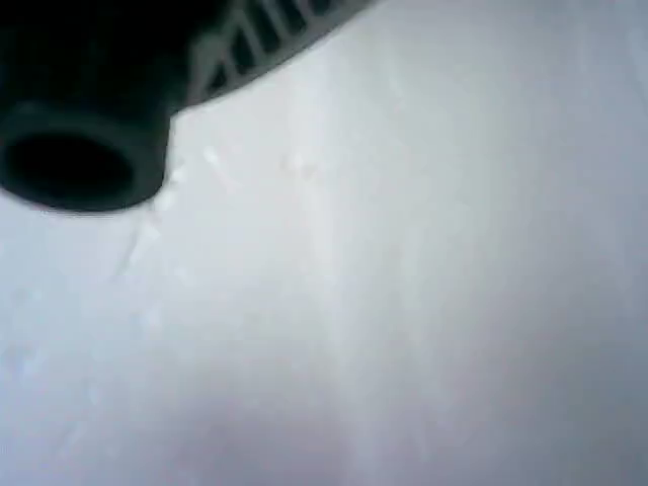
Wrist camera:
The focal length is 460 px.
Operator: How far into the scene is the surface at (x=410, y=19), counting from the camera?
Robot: 187 mm.
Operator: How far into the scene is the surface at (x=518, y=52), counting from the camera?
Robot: 189 mm.
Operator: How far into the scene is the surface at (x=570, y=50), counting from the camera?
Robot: 188 mm.
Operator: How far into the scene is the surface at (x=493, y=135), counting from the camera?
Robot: 197 mm.
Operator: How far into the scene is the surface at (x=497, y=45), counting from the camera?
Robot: 188 mm.
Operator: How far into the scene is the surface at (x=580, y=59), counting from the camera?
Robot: 189 mm.
